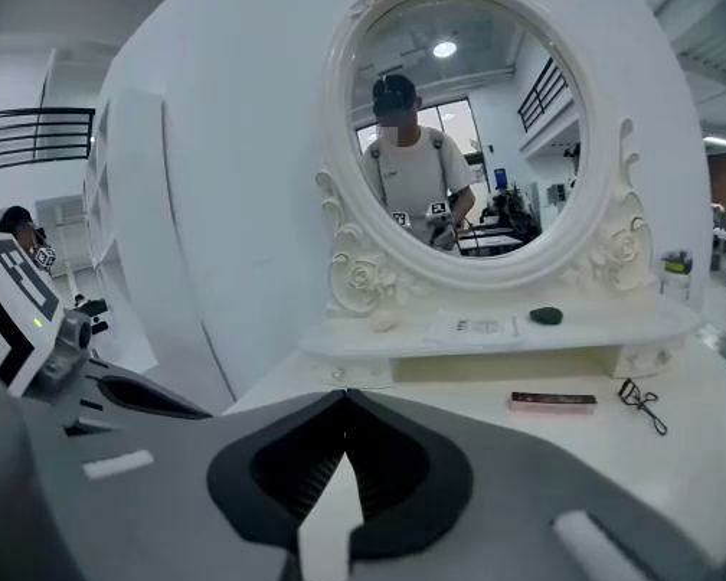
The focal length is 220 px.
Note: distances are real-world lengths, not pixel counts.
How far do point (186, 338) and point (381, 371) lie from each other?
857 mm

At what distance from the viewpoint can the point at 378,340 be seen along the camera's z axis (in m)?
0.374

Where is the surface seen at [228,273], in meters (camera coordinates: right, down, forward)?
(-0.458, -0.057, 0.663)

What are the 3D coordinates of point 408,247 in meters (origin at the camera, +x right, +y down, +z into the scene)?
(0.083, -0.078, 0.388)

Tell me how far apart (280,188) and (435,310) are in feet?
1.557

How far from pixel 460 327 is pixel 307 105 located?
0.580 metres

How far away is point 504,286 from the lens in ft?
1.140

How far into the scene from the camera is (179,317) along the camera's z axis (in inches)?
28.52

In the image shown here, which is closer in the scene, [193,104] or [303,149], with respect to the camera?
[303,149]

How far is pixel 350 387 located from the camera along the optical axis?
391 millimetres

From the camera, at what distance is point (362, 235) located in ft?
1.373

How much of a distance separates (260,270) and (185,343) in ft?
1.753

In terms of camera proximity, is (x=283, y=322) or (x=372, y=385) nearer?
(x=372, y=385)

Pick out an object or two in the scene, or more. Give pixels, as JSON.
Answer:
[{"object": "case", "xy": [550, 400]}]

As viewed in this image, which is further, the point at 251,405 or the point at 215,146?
the point at 215,146

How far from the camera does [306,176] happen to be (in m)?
0.469

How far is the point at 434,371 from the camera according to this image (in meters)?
0.398

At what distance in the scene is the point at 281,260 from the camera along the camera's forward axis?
22.21 inches
